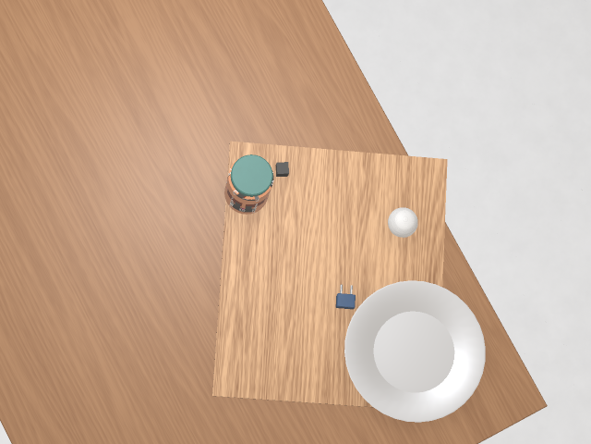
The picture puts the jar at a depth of 3.18 m.
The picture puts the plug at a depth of 3.28 m.
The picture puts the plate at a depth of 3.29 m.
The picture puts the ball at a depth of 3.29 m.
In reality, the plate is 0.26 m wide.
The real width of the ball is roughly 0.06 m.
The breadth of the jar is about 0.08 m.
